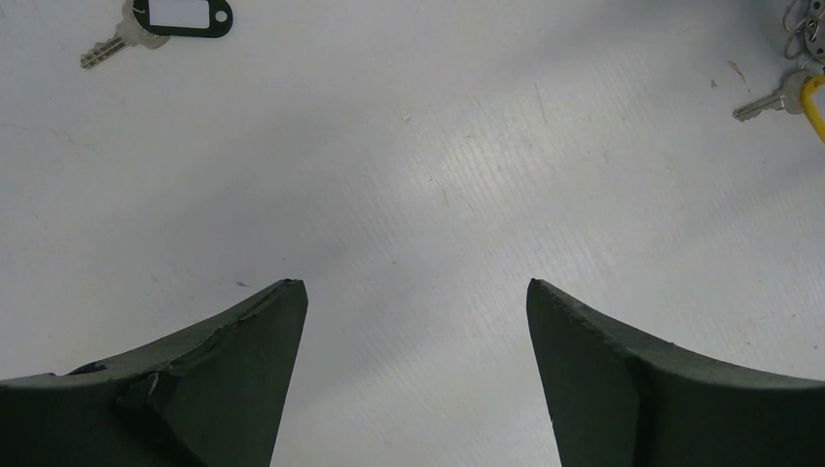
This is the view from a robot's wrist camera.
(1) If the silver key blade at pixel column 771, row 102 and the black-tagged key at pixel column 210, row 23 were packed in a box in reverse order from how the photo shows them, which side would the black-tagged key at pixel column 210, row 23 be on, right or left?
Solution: right
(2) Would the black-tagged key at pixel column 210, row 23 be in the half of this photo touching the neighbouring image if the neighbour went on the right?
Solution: no
